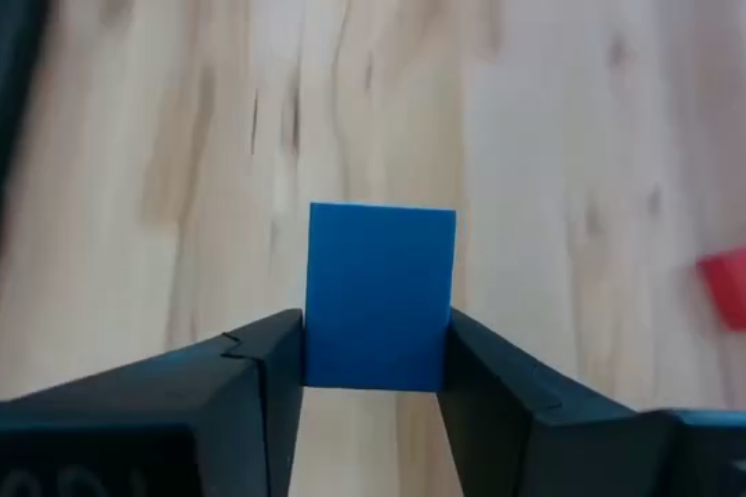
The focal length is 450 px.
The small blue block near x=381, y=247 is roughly 0.031 m across.
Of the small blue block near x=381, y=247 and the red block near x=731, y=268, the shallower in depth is the small blue block.
